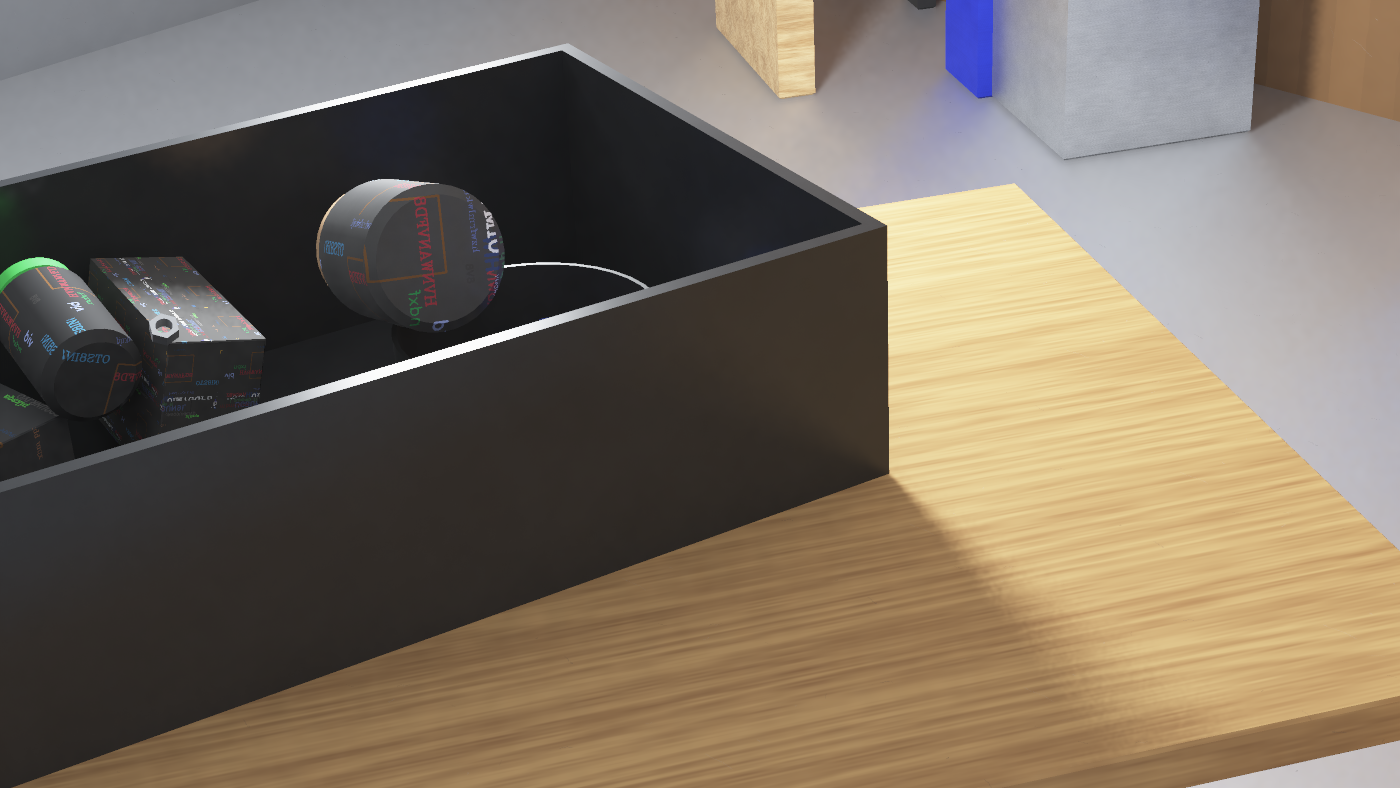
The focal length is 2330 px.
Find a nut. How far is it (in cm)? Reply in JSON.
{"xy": [163, 322], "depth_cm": 141.4}
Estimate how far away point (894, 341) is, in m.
1.616
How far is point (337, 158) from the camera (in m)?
1.610
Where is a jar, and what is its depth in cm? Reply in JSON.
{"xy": [66, 340], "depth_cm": 138.2}
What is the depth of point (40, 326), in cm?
140.1
